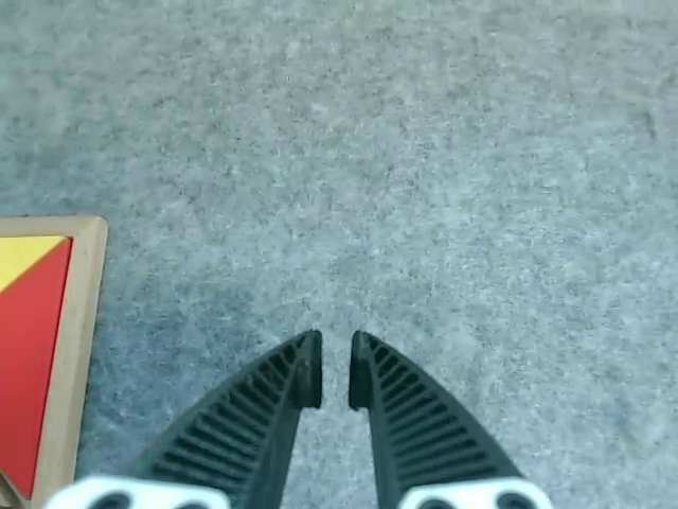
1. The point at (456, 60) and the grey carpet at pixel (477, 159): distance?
Approximately 5.6 cm
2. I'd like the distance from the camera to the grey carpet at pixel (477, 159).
Approximately 21.9 cm
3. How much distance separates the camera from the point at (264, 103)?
Approximately 22.8 cm
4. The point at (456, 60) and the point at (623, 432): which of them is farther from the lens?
The point at (456, 60)
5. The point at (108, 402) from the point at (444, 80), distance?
Approximately 20.4 cm
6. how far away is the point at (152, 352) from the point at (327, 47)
Approximately 16.5 cm
